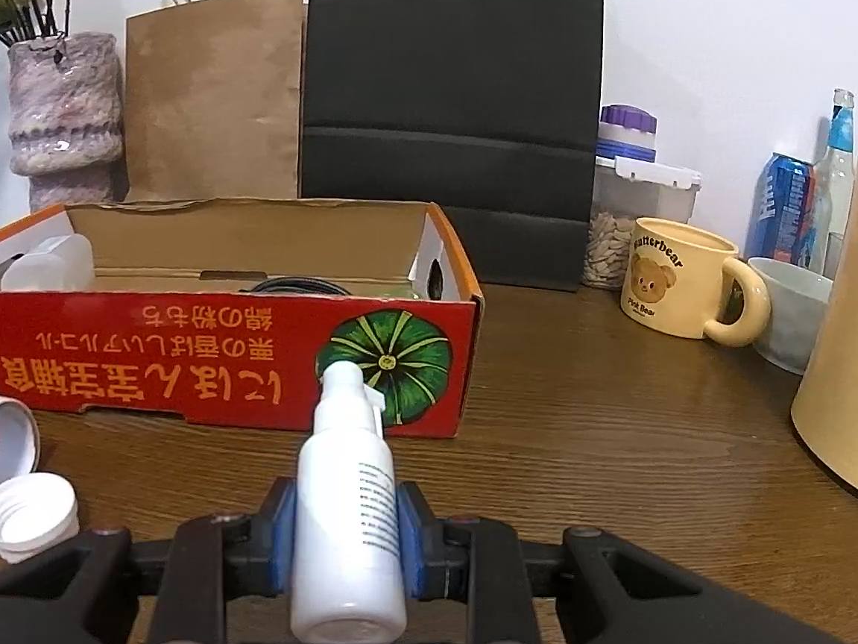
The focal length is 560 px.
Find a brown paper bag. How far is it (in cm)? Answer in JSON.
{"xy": [215, 100], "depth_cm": 49.1}
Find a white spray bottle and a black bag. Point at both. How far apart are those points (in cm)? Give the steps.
White spray bottle: pixel (349, 495), depth ≈ 12.3 cm
Black bag: pixel (454, 107), depth ≈ 42.3 cm
Difference in the image plane ≈ 25.8 cm
Depth difference = 42.3 - 12.3 = 30.0 cm
Straight-line distance = sqrt(difference in the image plane^2 + depth difference^2) = sqrt(25.8^2 + 30.0^2) = 39.6 cm
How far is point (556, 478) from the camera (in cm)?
23.6
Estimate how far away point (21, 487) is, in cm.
19.0
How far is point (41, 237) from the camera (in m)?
0.40
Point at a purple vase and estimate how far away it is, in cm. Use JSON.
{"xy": [66, 115], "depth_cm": 47.0}
